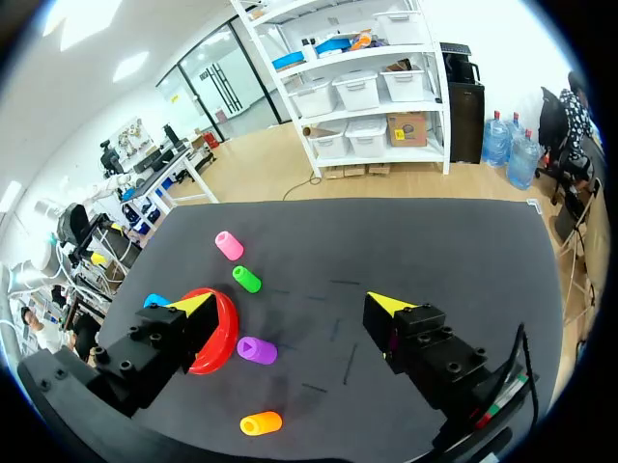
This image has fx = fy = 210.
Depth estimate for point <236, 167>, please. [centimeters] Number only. 267.7
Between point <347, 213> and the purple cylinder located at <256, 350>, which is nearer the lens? purple cylinder located at <256, 350>
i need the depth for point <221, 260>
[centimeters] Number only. 42.5
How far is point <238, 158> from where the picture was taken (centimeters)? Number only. 288.9
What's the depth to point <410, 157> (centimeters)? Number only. 125.5
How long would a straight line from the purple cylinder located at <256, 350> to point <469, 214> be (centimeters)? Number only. 39.3
